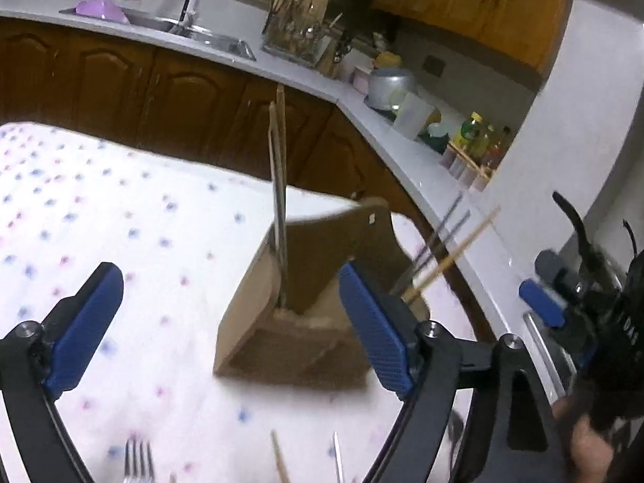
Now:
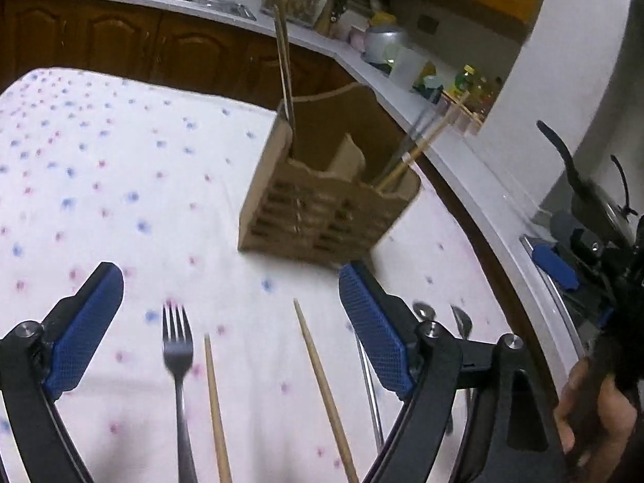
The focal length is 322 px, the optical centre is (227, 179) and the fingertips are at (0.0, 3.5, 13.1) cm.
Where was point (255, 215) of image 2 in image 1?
[233, 353]
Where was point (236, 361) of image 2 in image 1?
out of view
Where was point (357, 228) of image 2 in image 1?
[350, 360]
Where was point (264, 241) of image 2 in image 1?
[243, 371]
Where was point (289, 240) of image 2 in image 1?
[271, 370]
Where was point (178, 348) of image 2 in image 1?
out of view
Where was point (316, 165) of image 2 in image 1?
[307, 303]
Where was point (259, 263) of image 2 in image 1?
[236, 390]
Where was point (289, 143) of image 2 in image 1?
[277, 291]
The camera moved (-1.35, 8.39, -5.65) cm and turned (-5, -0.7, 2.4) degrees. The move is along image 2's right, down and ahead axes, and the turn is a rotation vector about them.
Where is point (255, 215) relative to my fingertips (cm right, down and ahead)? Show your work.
Same point in image 1: (233, 353)
Lens distortion: too large to triangulate
Depth ≈ 29.6 cm
Right of the camera = (x - centre x) × depth / focal length = (255 - 227) × 29.6 / 322 = 2.6 cm
Down from the camera = (y - centre y) × depth / focal length = (215 - 179) × 29.6 / 322 = 3.3 cm
Offset = (right, down, depth) - fingertips = (2.6, 3.3, 29.6) - (0.0, 3.5, 13.1) = (2.6, -0.2, 16.5) cm
Between the fingers? no
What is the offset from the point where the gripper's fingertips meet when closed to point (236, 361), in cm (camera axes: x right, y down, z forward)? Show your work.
Same point in image 1: out of view, so can't triangulate
Depth ≈ 22.8 cm
Right of the camera ≈ 0.7 cm
Down from the camera ≈ 14.6 cm
Offset = (right, down, depth) - fingertips = (0.7, 14.6, 22.8) - (0.0, 3.5, 13.1) = (0.7, 11.1, 9.7) cm
Between the fingers? no
